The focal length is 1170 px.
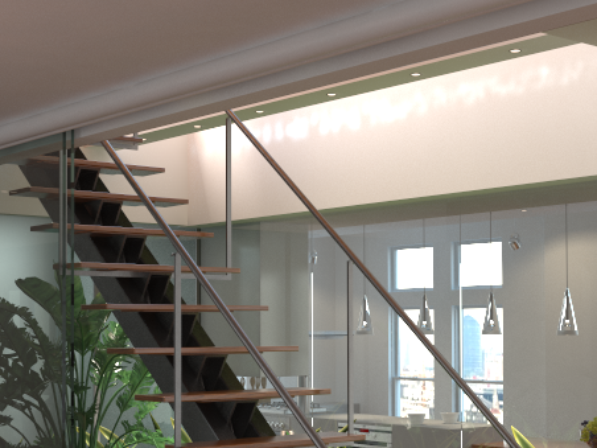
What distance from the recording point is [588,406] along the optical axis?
5348 mm

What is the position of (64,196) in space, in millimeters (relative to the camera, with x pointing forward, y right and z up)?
(4183, -830, 96)

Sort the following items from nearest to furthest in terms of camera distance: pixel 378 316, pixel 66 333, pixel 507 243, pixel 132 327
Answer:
pixel 66 333 → pixel 132 327 → pixel 507 243 → pixel 378 316

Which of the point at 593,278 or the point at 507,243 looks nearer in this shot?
the point at 593,278

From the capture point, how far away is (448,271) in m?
6.09

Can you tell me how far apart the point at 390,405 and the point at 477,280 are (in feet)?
3.03

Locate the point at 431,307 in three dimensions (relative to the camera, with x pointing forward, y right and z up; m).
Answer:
(6.17, 0.70, -0.44)

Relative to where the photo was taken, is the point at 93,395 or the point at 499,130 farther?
the point at 93,395

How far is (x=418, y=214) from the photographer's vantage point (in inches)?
248

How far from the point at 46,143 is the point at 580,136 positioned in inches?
94.9

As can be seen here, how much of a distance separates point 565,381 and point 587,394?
0.13 meters

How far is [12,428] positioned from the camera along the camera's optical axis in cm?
441

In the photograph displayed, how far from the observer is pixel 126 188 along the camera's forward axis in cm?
747

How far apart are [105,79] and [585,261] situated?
2.70 meters

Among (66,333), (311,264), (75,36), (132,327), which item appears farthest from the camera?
(311,264)

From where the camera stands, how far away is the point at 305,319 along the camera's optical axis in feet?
22.9

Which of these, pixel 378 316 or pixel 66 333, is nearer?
pixel 66 333

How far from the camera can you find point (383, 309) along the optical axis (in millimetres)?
6453

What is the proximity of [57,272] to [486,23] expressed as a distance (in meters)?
2.04

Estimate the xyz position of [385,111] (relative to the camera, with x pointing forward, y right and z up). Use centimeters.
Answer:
(632, 46, 60)

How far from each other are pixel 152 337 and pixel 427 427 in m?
2.08

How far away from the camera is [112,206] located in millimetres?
5244

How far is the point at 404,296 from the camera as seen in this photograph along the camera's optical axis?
633cm
